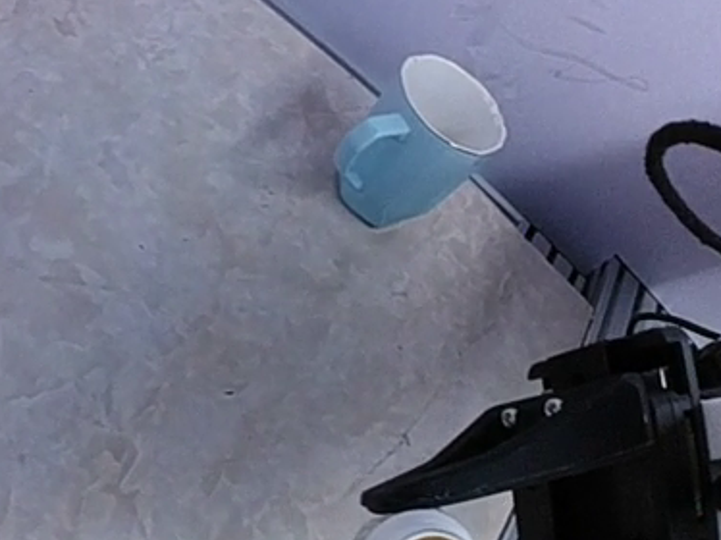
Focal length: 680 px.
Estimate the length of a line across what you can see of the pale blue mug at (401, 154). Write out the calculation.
Physical size ≈ 13.0 cm
Endpoints: (347, 209), (477, 79)
Size in the image = √((477 - 347)² + (209 - 79)²) = 184 px
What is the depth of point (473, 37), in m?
0.565
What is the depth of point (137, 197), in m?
0.423
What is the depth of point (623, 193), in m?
0.569
